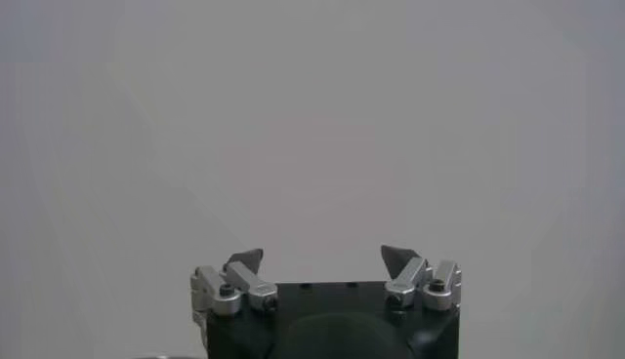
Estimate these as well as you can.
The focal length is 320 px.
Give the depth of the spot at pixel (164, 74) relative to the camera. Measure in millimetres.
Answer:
~521 millimetres.
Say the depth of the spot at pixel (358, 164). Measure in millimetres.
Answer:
~510 millimetres.
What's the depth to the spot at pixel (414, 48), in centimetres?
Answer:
~50.4 centimetres.
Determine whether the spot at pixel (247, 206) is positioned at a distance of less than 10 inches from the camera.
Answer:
No.
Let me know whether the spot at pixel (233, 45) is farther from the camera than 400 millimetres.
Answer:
Yes.
